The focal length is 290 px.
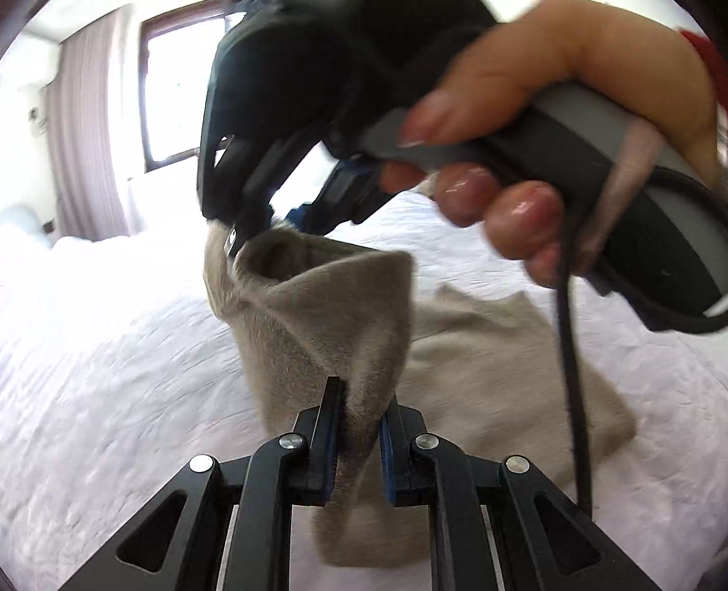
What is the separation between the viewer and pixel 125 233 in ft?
4.555

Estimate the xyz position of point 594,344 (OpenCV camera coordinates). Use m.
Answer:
(0.258, 0.051, 0.251)

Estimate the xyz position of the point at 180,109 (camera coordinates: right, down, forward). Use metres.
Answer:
(-1.254, -1.305, 1.424)

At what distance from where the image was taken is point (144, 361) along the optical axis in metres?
0.317

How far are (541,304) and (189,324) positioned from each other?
0.495 m

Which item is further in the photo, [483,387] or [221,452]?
[483,387]

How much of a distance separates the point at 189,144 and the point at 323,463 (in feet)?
7.239

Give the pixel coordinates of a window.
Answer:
[174, 84]

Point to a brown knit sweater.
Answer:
(491,374)

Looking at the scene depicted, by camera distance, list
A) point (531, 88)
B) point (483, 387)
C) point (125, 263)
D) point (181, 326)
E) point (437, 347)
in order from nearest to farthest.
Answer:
point (531, 88) < point (483, 387) < point (437, 347) < point (181, 326) < point (125, 263)

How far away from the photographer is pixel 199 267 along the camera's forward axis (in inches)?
23.41

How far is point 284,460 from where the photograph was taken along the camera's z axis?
0.066 meters

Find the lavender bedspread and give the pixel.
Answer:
(96, 365)

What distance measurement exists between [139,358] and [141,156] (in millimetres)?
1876

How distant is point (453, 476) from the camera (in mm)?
59

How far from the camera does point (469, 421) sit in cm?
20.7

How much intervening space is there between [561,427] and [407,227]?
1.795 ft

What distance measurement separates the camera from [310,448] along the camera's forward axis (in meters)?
0.074

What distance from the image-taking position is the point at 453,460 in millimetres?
65

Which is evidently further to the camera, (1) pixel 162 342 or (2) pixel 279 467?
(1) pixel 162 342
